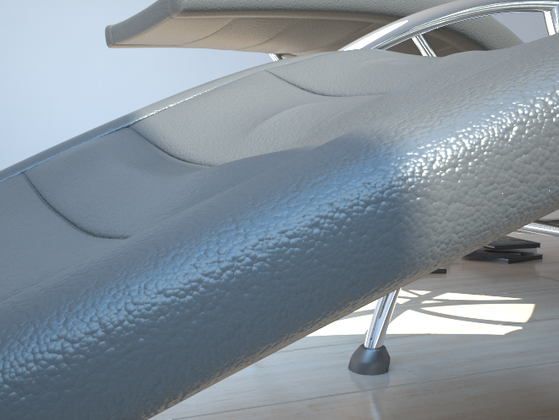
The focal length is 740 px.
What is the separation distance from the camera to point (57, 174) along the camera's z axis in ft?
2.27

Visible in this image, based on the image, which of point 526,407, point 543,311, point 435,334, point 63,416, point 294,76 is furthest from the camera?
point 543,311

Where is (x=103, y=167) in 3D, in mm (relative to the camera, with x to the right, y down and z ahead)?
(-155, -37, 644)

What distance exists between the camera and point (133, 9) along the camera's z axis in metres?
5.92

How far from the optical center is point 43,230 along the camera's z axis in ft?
1.67

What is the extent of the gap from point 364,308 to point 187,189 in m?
1.53

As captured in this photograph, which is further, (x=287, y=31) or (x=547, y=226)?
(x=287, y=31)

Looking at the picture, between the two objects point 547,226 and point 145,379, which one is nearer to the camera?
point 145,379

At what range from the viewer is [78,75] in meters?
5.79

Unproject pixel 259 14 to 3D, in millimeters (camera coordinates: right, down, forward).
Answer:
(-35, -350, 1310)

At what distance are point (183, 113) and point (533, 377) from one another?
91 cm

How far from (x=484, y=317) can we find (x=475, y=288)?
1.08 feet

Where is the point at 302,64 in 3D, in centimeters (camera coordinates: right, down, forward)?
(3, -17, 86)

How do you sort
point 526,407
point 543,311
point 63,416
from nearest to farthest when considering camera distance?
point 63,416, point 526,407, point 543,311

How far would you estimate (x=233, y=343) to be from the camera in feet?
0.86

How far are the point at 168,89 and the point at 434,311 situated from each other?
464 cm

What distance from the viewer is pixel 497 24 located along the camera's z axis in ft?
4.83

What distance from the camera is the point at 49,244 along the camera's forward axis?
447 mm

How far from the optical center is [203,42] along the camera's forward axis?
1583 mm

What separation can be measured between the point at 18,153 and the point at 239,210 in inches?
227

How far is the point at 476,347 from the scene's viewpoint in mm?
1546

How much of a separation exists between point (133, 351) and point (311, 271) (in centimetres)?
7

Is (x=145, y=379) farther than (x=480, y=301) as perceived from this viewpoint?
No
